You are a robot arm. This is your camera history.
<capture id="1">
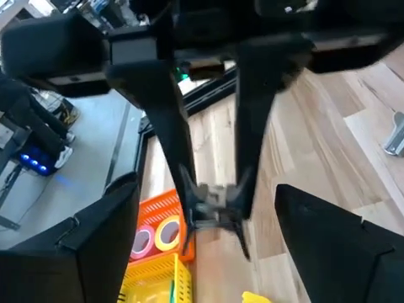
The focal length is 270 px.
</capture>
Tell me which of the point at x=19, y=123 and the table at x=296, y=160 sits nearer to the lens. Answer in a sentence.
Of the point at x=19, y=123 and the table at x=296, y=160, the lower depth value goes to the table at x=296, y=160.

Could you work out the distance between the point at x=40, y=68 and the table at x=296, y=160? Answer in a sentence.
The 3D distance between the point at x=40, y=68 and the table at x=296, y=160 comes to 38.2 centimeters.

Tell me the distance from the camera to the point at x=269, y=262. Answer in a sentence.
Along the camera's viewing axis, the point at x=269, y=262 is 35.4 centimeters out.

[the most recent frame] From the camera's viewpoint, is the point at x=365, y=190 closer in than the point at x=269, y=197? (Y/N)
Y

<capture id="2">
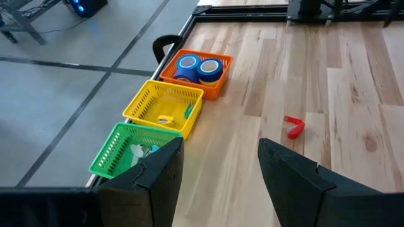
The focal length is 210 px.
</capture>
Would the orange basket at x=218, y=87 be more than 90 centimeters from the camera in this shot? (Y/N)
N

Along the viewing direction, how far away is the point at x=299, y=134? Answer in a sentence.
The point at x=299, y=134 appears at a camera distance of 40.5 centimeters.

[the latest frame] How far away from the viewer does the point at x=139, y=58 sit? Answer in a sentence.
Measured from the camera, the point at x=139, y=58 is 213.5 centimeters away.

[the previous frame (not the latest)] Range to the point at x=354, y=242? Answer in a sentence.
The point at x=354, y=242 lies at roughly 6.7 centimeters from the camera.

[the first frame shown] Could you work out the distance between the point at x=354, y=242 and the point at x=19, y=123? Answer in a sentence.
The Euclidean distance from the point at x=354, y=242 to the point at x=19, y=123 measures 383.4 centimeters.

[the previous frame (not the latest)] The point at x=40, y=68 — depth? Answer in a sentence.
The range from the camera to the point at x=40, y=68 is 11.7 centimeters.

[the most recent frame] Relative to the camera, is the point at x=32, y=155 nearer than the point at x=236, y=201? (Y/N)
N

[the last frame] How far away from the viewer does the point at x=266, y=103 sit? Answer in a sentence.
Along the camera's viewing axis, the point at x=266, y=103 is 46.5 centimeters out.

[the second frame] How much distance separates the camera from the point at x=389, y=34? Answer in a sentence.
In camera coordinates, the point at x=389, y=34 has a depth of 52.8 centimeters.

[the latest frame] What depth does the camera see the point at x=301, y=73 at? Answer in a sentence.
The estimated depth of the point at x=301, y=73 from the camera is 50.0 centimeters.

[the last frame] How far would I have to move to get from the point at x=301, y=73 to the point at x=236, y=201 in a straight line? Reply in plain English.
Straight-line distance, the point at x=301, y=73 to the point at x=236, y=201: 34.6 centimeters.

